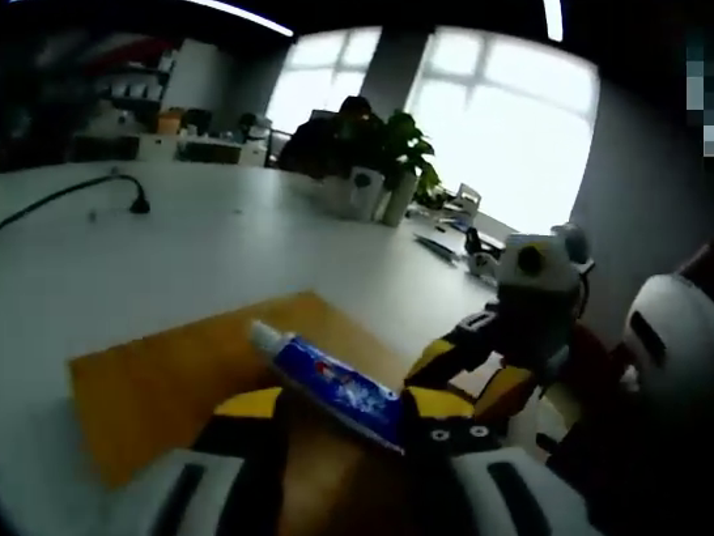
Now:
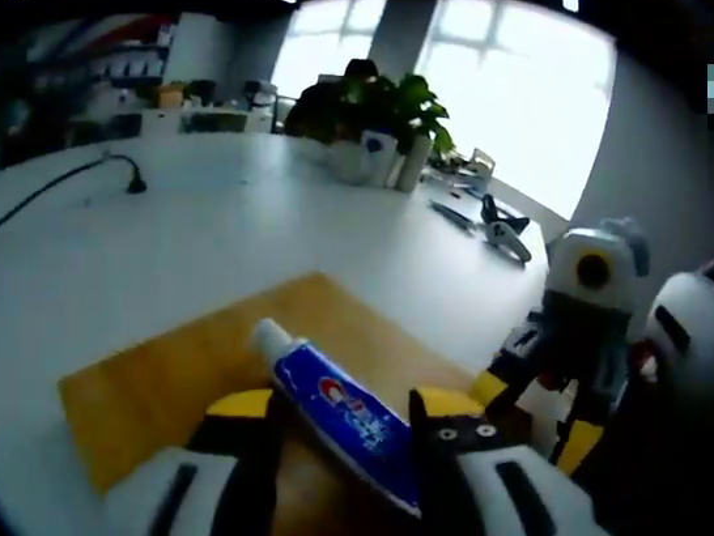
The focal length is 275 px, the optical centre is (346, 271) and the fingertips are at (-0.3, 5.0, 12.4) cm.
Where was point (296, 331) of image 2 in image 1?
[287, 328]
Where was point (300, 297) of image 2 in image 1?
[293, 308]
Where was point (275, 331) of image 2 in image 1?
[270, 329]
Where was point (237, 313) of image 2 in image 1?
[237, 317]
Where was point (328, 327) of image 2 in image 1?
[320, 334]
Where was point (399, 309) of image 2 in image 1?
[384, 325]
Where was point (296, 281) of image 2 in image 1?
[290, 295]
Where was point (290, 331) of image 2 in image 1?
[283, 328]
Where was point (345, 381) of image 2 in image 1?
[336, 365]
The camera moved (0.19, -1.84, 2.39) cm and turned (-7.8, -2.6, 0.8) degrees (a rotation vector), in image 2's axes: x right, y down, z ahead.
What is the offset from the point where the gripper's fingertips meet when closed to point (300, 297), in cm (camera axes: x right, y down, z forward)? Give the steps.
Same point in image 1: (293, 308)
Lens distortion: small
With the camera's turn undone = (293, 308) rotated by (7.8, 2.6, -0.8) degrees = (307, 271)
Disparity in y = 271 - 297 = -26 px
Pixels from centre = 271 - 271 = 0 px
Depth = (focal length × move down - pixels from centre × move ahead) / disparity = (275 × (-1.84) - 0 × 2.39) / (-26) = (-506 - 0) / (-26) = -506 / (-26) = 19.5 cm
Right of the camera = (x - centre x) × depth / focal length = (300 - 346) × 19.5 / 275 = -3.3 cm
Down from the camera = (y - centre y) × depth / focal length = (297 - 271) × 19.5 / 275 = 1.8 cm
Offset = (right, down, depth) - fingertips = (-3.3, 1.8, 19.5) - (-0.3, 5.0, 12.4) = (-3.0, -3.2, 7.1) cm
If I closed now, would that point be between the fingertips? no
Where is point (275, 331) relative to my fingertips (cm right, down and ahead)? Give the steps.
Same point in image 1: (270, 329)
Lens distortion: small
With the camera's turn undone = (270, 329) rotated by (7.8, 2.6, -0.8) degrees = (285, 291)
Disparity in y = 291 - 331 = -40 px
Pixels from centre = 291 - 271 = 20 px
Depth = (focal length × move down - pixels from centre × move ahead) / disparity = (275 × (-1.84) - 20 × 2.39) / (-40) = (-506 - 47.8) / (-40) = -553.8 / (-40) = 13.8 cm
Right of the camera ≈ -3.7 cm
Down from the camera ≈ 3.1 cm
Offset = (right, down, depth) - fingertips = (-3.7, 3.1, 13.8) - (-0.3, 5.0, 12.4) = (-3.4, -1.9, 1.4) cm
If I closed now, would that point be between the fingertips? no
